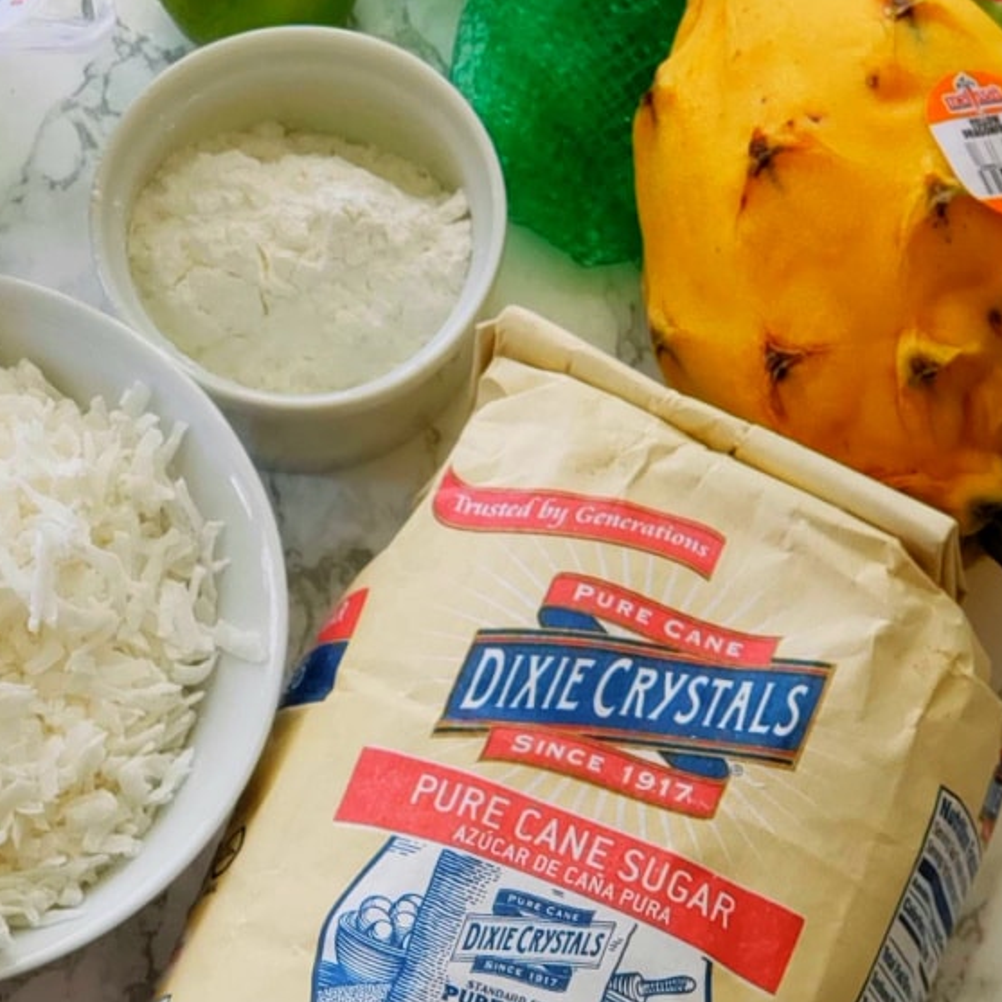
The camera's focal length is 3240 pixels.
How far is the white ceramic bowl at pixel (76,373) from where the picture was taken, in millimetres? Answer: Approximately 507 mm.
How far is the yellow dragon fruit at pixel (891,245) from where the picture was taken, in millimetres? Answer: Approximately 474 mm.
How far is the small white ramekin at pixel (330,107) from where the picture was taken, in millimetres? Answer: Approximately 525 mm.
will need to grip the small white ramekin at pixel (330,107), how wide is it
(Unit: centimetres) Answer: Around 6.5 cm across.
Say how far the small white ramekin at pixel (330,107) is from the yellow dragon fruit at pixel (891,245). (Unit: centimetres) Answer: Looks like 9.8 cm.
